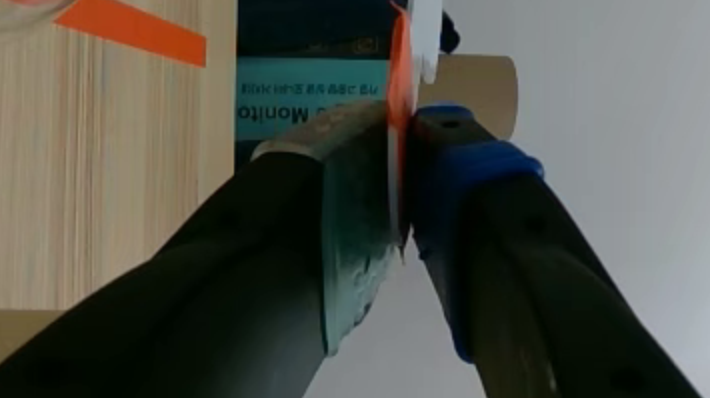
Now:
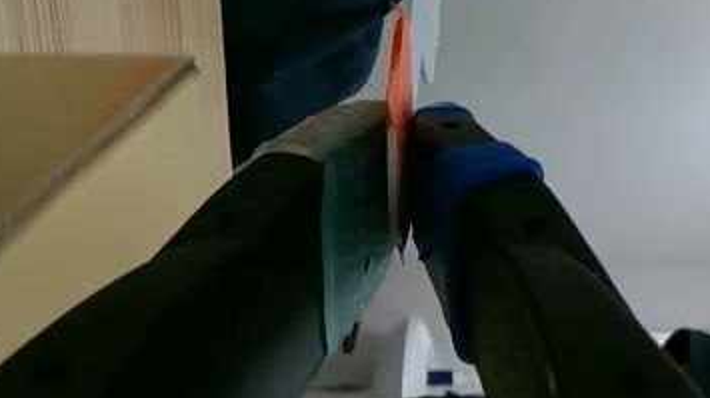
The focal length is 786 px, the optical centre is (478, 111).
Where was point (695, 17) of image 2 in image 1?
[688, 243]
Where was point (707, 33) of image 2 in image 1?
[701, 258]
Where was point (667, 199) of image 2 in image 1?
out of view
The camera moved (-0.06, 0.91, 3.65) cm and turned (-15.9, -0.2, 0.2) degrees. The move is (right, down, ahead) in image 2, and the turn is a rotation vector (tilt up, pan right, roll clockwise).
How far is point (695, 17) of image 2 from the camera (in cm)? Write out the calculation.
Same point in image 1: (688, 243)
Lens distortion: small
Without the rotation = (688, 243) rotated by (15.9, 0.2, -0.2) degrees = (689, 23)
Parallax in x = 689 - 695 = -6 px, too small to triangulate
Depth: about 143.8 cm
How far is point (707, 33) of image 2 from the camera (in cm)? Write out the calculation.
Same point in image 1: (701, 258)
Lens distortion: small
Without the rotation = (701, 258) rotated by (15.9, 0.2, -0.2) degrees = (701, 37)
Parallax in x = 701 - 707 = -6 px, too small to triangulate
Depth: about 147.1 cm
